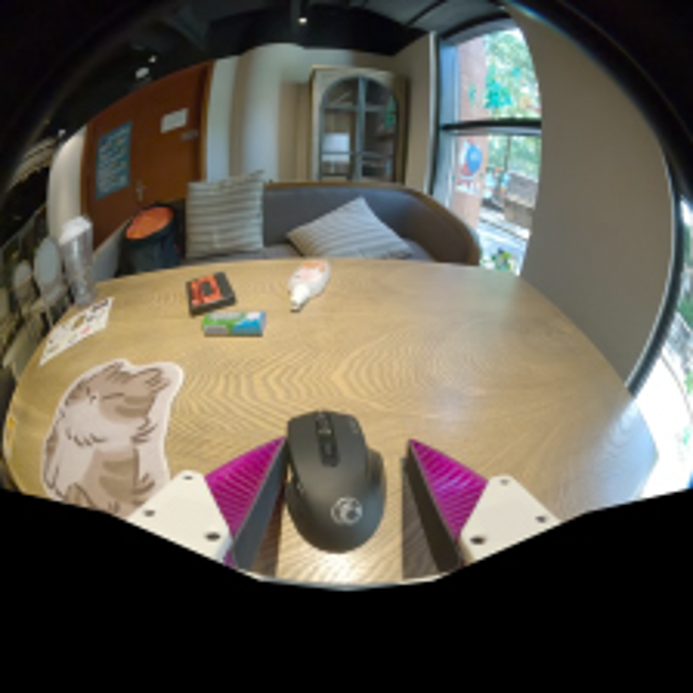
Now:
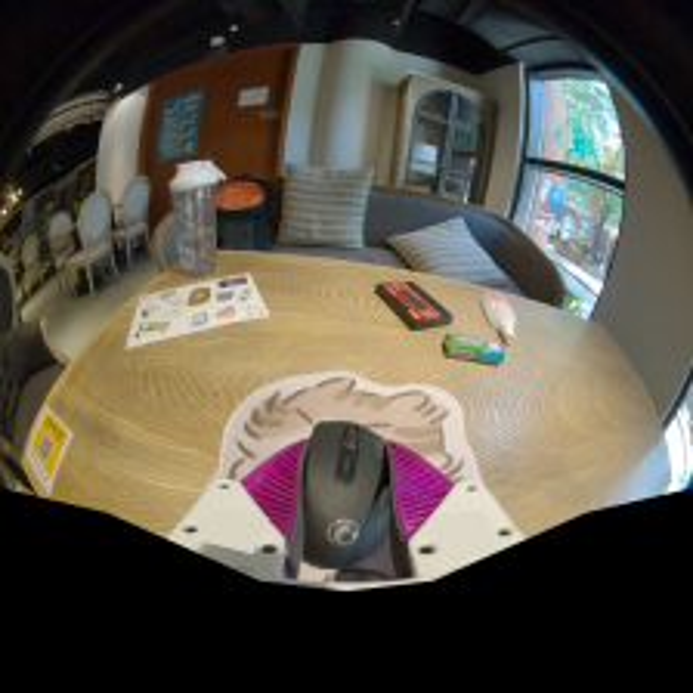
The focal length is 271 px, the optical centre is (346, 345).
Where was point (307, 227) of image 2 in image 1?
[208, 239]
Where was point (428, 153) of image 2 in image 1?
[340, 142]
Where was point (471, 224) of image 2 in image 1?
[373, 201]
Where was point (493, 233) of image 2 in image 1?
[398, 206]
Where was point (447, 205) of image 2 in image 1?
[345, 189]
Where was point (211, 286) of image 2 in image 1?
[88, 312]
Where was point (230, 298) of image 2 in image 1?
[92, 319]
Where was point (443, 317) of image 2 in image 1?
[226, 298]
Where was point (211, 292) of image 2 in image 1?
[86, 317]
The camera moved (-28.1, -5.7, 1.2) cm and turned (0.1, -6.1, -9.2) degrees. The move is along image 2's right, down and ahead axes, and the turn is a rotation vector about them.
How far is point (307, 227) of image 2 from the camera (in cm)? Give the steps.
Match in image 1: (208, 239)
Lens distortion: too large to triangulate
Depth ≈ 120.1 cm
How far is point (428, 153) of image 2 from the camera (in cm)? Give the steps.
Match in image 1: (340, 142)
Lens distortion: too large to triangulate
Depth ≈ 177.3 cm
